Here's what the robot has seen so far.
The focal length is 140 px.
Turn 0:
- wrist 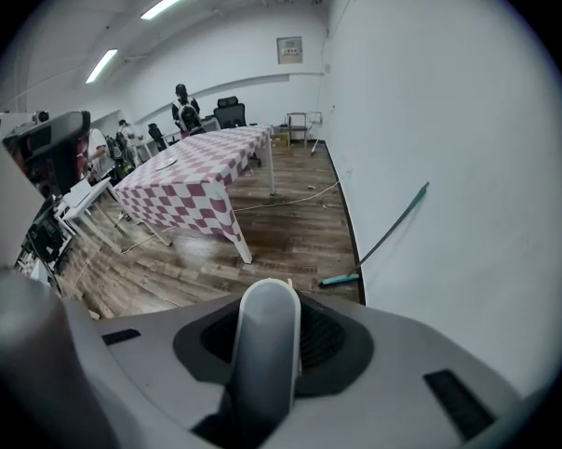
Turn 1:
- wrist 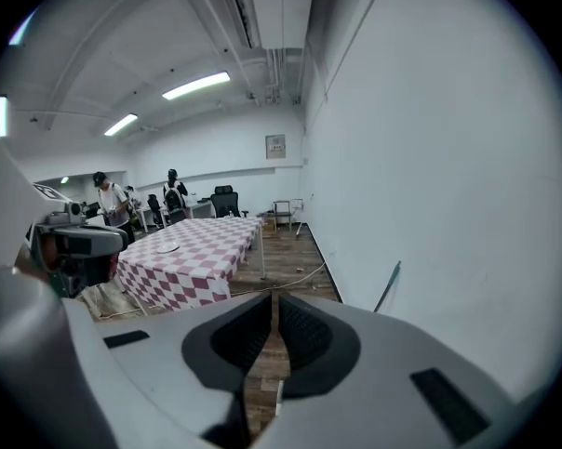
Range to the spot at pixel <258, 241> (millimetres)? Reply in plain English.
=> The camera is 1491mm from the spot at pixel <258, 241>.
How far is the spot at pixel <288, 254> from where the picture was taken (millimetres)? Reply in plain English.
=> Depth: 2174mm.
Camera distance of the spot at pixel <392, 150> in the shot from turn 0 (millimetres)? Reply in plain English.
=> The depth is 578mm.
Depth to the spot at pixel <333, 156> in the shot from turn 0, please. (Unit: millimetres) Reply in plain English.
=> Its depth is about 1971mm.
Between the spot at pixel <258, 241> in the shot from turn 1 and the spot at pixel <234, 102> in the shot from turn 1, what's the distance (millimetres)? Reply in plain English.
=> My estimate is 3293mm.
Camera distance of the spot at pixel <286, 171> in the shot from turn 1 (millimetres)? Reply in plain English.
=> Roughly 3192mm.
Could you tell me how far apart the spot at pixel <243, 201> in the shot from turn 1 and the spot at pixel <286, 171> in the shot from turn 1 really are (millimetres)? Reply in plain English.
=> roughly 1305mm
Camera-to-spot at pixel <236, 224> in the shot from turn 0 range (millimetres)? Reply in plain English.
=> Approximately 675mm.
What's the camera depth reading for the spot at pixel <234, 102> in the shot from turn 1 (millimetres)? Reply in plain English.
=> Looks like 2544mm.
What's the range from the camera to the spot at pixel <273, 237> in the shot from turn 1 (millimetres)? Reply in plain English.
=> It's roughly 2815mm from the lens.
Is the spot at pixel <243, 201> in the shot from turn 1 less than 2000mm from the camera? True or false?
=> False
